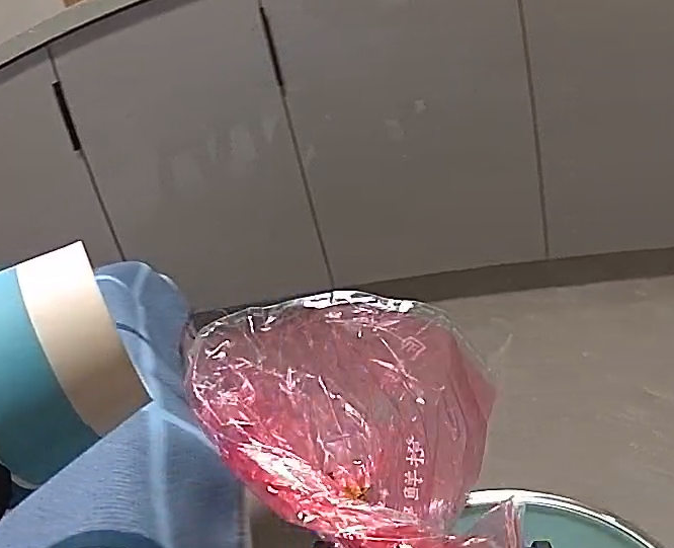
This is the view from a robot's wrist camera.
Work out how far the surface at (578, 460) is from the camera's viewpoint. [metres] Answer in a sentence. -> From where the picture was taken, the surface at (578, 460) is about 0.815m away.
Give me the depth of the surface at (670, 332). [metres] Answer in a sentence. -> Along the camera's viewing axis, the surface at (670, 332) is 1.007m out.
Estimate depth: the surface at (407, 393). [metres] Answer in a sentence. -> The distance from the camera to the surface at (407, 393) is 0.135m.
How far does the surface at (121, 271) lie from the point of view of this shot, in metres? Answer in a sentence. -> In this image, the depth of the surface at (121, 271) is roughly 0.544m.
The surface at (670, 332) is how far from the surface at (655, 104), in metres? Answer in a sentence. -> The distance of the surface at (655, 104) from the surface at (670, 332) is about 0.417m.
